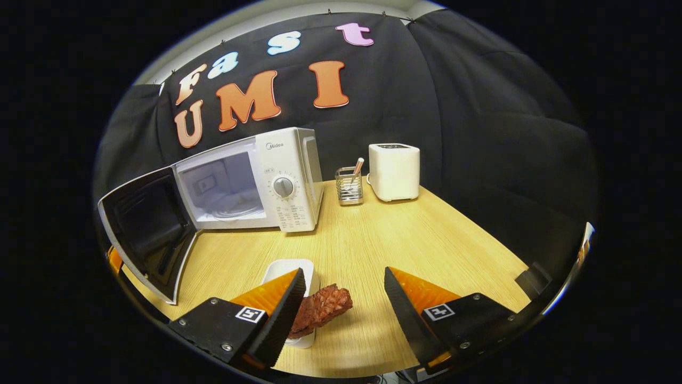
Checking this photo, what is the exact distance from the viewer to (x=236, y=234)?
1.213ft

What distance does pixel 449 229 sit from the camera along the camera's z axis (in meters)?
0.286

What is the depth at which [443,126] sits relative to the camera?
622 mm

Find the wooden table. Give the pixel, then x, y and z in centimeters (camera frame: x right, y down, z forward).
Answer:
[426,234], at (16.2, 8.2, 28.8)

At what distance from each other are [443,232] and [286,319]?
30.9cm

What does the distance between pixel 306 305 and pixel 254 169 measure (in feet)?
0.975

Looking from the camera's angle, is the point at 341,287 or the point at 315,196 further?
the point at 315,196

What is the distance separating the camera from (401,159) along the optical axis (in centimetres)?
38.0

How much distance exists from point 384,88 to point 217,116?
2.687ft

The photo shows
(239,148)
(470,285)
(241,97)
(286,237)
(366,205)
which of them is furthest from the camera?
(241,97)

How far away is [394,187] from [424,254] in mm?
221

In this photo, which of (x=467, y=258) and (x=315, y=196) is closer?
(x=467, y=258)

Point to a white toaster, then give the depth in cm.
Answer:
(394,170), 39.6 cm

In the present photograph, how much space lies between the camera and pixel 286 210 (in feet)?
1.070

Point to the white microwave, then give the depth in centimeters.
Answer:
(287, 176), 29.6 centimeters

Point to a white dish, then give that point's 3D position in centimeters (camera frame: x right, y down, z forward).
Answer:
(290,264), at (-7.0, 10.4, 20.7)

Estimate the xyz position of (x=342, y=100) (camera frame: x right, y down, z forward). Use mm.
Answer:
(4, -469, 619)

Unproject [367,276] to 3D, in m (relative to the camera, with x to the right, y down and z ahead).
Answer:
(0.038, 0.132, 0.223)

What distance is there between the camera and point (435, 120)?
0.658 metres

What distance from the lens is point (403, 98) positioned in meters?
0.617

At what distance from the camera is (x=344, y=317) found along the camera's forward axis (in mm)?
157

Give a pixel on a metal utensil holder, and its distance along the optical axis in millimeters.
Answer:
(349, 186), 467 millimeters
